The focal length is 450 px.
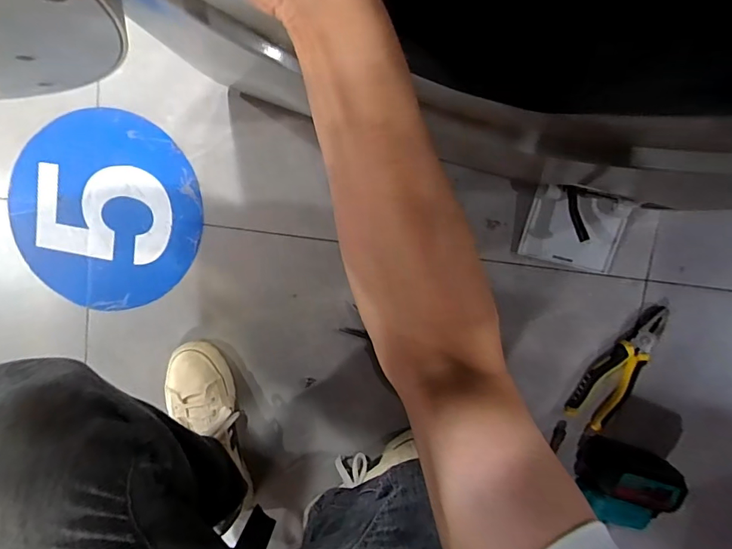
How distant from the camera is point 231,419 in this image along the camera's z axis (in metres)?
0.664

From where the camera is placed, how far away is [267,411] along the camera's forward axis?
0.684m

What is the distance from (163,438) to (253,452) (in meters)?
0.324

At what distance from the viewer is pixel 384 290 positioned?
27.1 centimetres

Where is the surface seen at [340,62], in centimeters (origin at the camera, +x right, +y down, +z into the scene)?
(-1.2, -10.2, 21.5)

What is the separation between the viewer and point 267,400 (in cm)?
68.4

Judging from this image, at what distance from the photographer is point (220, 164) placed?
0.660 m

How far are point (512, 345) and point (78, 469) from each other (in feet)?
1.727

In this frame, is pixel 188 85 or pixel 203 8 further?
pixel 188 85

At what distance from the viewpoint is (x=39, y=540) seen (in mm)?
282

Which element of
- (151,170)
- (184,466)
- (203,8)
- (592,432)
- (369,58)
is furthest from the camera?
(151,170)

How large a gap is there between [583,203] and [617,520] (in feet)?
1.321

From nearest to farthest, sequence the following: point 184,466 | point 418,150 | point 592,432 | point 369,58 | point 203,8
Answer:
point 369,58
point 418,150
point 203,8
point 184,466
point 592,432

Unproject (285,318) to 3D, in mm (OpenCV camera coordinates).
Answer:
(-124, 67, 682)

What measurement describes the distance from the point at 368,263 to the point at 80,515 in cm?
25.7

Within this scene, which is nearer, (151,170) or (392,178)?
(392,178)

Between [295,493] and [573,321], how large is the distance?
0.484m

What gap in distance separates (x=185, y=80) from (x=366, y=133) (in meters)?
0.539

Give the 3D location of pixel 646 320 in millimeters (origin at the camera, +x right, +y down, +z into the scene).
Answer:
(379, 63, 604)

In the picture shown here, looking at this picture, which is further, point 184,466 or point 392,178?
point 184,466

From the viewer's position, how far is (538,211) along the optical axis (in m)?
0.636

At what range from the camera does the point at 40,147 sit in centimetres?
67.7

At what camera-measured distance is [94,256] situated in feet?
2.267
